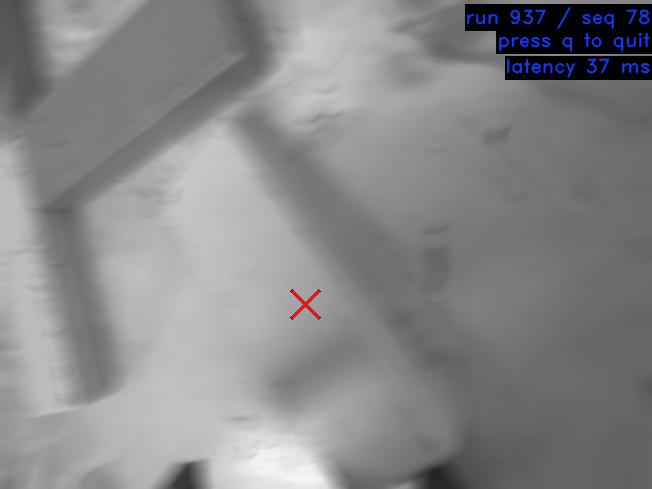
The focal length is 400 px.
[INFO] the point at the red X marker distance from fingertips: 0.041 m
